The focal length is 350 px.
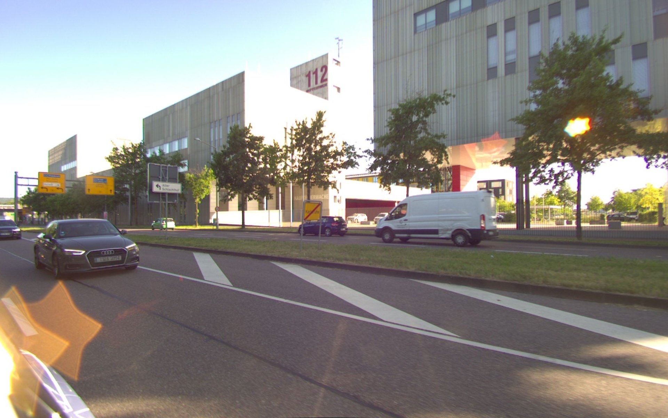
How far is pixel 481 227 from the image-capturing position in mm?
14710

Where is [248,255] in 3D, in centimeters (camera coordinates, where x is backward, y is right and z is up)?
(-1125, -261, -149)

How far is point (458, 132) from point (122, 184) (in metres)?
60.9

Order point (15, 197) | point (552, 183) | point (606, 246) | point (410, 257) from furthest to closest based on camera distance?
point (15, 197), point (552, 183), point (606, 246), point (410, 257)

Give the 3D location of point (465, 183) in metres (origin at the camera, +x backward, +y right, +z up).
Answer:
(-41.98, 16.54, 2.82)

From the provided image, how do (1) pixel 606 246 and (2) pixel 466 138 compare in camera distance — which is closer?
(1) pixel 606 246

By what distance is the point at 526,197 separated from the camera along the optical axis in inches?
576

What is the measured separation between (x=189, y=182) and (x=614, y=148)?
4094 centimetres

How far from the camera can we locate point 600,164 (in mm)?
17233

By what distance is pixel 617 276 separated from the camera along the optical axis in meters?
5.85

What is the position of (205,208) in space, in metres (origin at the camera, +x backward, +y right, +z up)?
(-55.98, -19.86, -0.03)

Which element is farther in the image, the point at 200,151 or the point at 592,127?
the point at 200,151

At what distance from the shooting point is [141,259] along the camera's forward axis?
11947 millimetres

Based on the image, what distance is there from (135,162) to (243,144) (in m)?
29.2

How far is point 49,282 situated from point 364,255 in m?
7.59

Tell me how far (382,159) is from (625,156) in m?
13.7

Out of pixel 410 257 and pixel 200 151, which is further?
pixel 200 151

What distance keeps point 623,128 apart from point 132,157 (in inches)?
2413

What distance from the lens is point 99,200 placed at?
68708 mm

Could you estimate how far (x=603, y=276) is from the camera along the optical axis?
600 cm

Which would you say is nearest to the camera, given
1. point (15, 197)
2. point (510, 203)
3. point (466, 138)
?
point (510, 203)

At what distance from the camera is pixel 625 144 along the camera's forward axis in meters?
17.6

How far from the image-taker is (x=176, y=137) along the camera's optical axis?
62.8 meters
